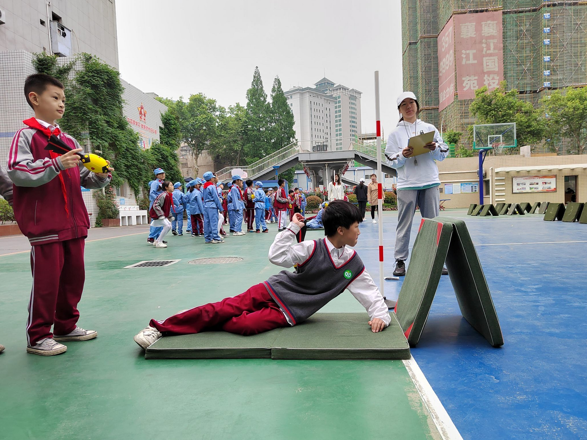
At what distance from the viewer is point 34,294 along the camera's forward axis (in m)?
2.58

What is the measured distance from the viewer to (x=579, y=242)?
7194 mm

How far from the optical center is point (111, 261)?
23.6 ft

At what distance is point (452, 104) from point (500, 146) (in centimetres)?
1588

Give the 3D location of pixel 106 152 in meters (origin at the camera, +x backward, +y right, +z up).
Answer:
(-19.77, -9.11, 3.28)

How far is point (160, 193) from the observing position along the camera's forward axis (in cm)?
969

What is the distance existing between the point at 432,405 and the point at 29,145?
2756mm

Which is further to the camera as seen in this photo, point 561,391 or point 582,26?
point 582,26

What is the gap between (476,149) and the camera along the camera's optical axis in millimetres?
24844

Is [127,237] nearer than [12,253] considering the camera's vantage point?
No

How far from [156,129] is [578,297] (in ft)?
86.3

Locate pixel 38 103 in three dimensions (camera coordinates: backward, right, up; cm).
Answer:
(-269, -169, 77)

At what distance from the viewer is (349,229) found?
2.52m

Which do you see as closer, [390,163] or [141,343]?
[141,343]

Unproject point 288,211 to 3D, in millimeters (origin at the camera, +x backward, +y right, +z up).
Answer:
(-15314, -182, 305)

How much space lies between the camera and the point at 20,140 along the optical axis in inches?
100

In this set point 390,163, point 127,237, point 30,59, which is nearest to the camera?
point 390,163

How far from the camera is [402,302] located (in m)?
3.03

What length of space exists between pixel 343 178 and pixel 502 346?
3709 centimetres

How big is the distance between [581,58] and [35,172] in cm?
5043

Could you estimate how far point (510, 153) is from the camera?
106ft

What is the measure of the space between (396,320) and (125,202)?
20.8m

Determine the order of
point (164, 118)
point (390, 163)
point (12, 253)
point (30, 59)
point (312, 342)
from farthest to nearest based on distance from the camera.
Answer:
point (164, 118), point (30, 59), point (12, 253), point (390, 163), point (312, 342)
